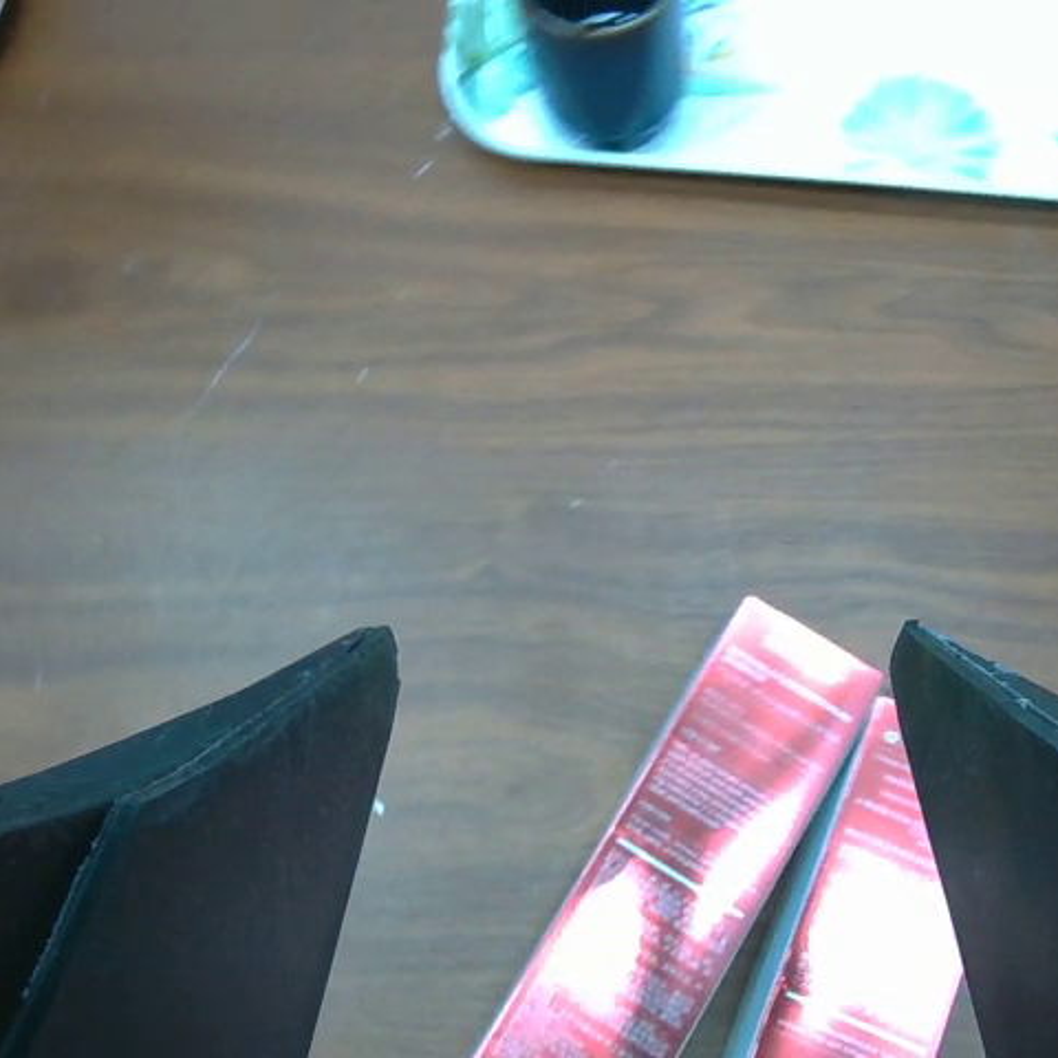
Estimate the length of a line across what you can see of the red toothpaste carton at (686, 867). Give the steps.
Real span ≈ 5.5 cm
Edge pixels: (612, 825), (759, 910)
Span in the image = √((759 − 612)² + (910 − 825)²) = 170 px
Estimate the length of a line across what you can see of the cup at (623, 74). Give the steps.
Real span ≈ 5.8 cm
Edge pixels: (538, 74), (684, 74)
Span in the image = 684 − 538 = 146 px
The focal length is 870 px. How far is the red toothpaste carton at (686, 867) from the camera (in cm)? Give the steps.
Distance = focal length × real span ÷ span in the image = 870 × 5.5 ÷ 170 = 28.1 cm
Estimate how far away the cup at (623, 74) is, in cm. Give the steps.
Distance = focal length × real span ÷ span in the image = 870 × 5.8 ÷ 146 = 34.6 cm
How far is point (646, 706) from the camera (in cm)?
33.4
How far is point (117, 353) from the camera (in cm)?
36.6
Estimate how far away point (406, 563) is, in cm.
34.7
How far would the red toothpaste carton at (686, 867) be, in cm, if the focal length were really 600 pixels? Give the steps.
Distance = focal length × real span ÷ span in the image = 600 × 5.5 ÷ 170 = 19.4 cm
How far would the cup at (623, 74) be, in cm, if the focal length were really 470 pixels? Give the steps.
Distance = focal length × real span ÷ span in the image = 470 × 5.8 ÷ 146 = 18.7 cm
